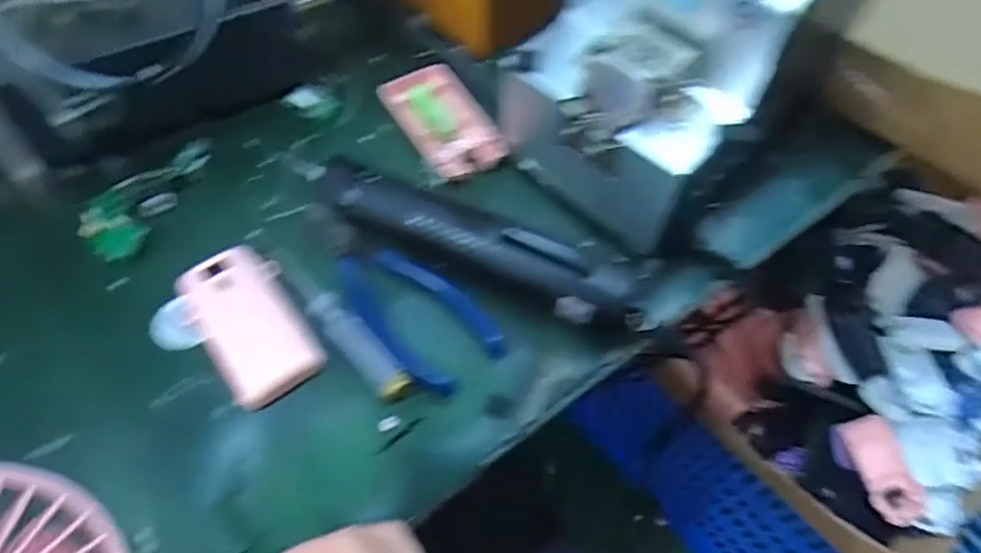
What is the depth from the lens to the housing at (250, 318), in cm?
33.6
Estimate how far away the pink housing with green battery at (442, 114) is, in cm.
41.4
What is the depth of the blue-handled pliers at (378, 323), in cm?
35.2
